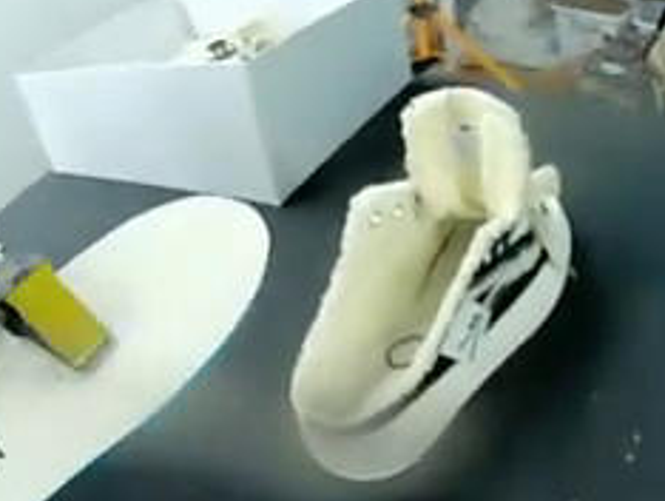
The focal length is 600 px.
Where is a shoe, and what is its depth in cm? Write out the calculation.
Location: (456, 286)
Edge pixels: (328, 469), (522, 134)
Apparent span = √((522 - 328)² + (469 - 134)²) = 387 px
Real span ≈ 21.3 cm
Depth = focal length × real span / apparent span = 600 × 21.3 / 387 = 33.0 cm
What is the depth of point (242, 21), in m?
0.71
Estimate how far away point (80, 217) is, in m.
0.56
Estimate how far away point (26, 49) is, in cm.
121.5
